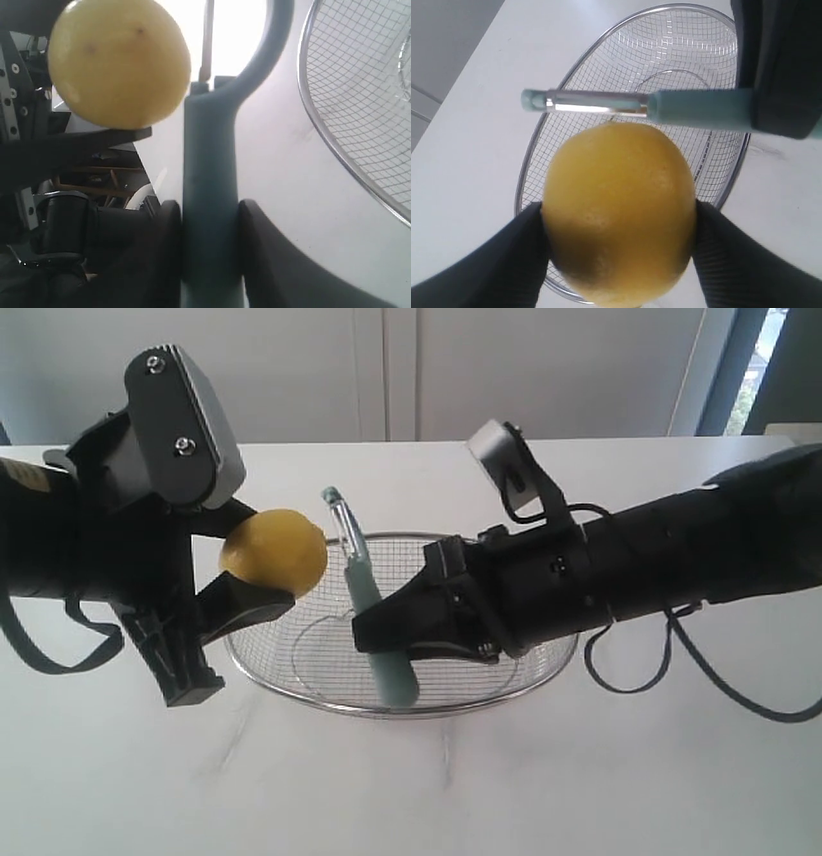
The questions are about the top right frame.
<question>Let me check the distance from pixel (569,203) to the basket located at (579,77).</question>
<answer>29.4 cm</answer>
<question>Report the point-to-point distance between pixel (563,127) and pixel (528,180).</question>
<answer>7.6 cm</answer>
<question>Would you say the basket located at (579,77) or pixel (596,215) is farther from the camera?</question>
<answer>The basket located at (579,77)</answer>
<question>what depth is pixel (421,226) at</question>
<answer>46.8 cm</answer>
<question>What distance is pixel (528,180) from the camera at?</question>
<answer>34.6 cm</answer>
